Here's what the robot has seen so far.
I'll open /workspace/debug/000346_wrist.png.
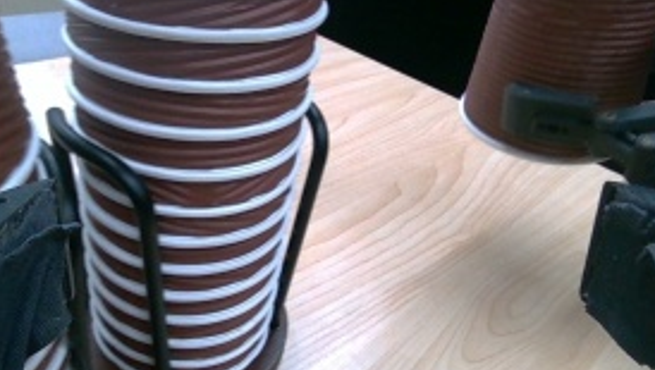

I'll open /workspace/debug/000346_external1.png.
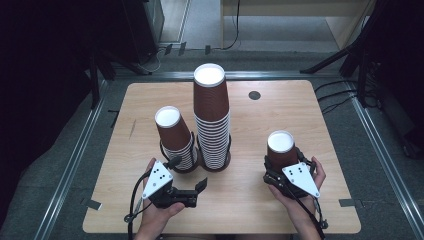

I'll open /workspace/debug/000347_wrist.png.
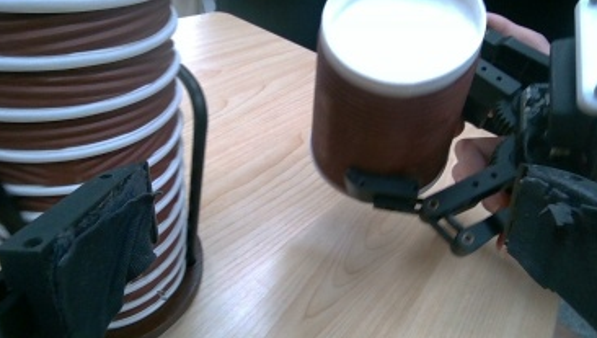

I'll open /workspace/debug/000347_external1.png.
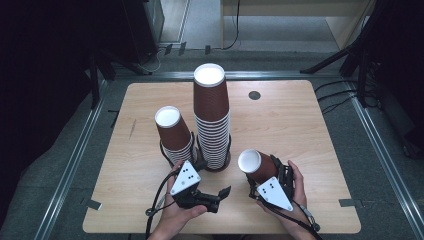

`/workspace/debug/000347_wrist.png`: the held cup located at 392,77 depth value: 0.14 m
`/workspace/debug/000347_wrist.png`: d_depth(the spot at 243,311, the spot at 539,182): 0.13 m
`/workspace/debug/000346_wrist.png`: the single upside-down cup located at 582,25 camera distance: 0.24 m
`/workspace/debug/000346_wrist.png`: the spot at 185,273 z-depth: 0.18 m
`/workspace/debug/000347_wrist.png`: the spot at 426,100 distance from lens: 0.15 m
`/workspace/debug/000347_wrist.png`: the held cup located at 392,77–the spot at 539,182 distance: 0.08 m
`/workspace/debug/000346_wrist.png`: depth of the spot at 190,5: 0.14 m
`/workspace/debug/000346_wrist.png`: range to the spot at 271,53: 0.15 m
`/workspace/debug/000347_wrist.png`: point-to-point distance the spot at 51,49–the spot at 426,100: 0.13 m
